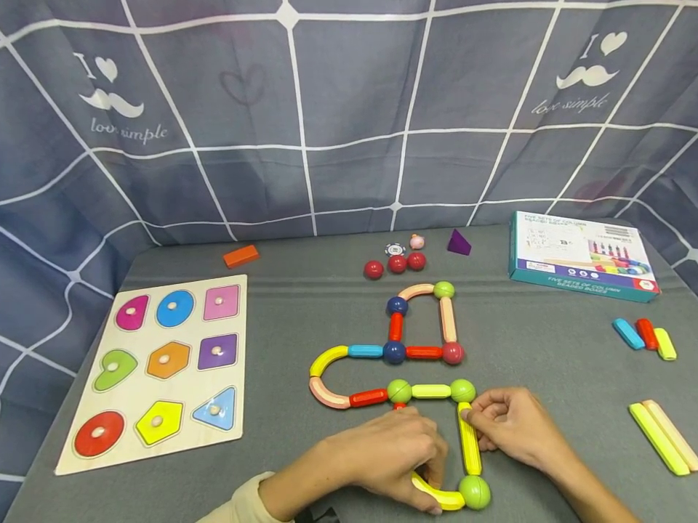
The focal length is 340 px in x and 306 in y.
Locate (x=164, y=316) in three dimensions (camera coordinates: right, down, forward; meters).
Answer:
(-0.304, 0.102, 0.571)

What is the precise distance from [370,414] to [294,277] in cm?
28.3

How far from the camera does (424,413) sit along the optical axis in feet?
1.463

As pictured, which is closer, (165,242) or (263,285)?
(263,285)

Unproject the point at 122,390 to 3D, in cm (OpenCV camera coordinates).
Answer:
(-31.9, 20.2, 49.1)

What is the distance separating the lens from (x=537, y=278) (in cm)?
56.6

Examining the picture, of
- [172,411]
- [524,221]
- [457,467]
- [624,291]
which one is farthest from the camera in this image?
[524,221]

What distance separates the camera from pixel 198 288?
23.66 inches

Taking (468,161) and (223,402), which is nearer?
(223,402)

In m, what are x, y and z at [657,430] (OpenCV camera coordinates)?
(0.386, 0.235, 0.401)

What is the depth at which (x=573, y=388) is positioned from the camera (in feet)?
1.504

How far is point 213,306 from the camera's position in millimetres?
576

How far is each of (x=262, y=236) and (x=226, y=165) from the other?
185mm

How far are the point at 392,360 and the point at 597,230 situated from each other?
48.0 centimetres

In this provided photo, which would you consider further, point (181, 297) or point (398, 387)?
point (181, 297)

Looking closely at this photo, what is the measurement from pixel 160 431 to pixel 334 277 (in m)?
0.345

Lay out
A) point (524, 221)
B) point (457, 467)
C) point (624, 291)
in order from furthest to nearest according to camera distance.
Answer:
1. point (524, 221)
2. point (624, 291)
3. point (457, 467)

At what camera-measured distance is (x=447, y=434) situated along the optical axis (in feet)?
1.409

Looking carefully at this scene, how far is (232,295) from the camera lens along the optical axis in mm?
590

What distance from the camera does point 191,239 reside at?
0.679 m

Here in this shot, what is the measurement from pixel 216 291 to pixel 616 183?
763mm

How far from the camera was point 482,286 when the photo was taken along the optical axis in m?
0.584

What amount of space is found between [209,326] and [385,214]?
380 millimetres
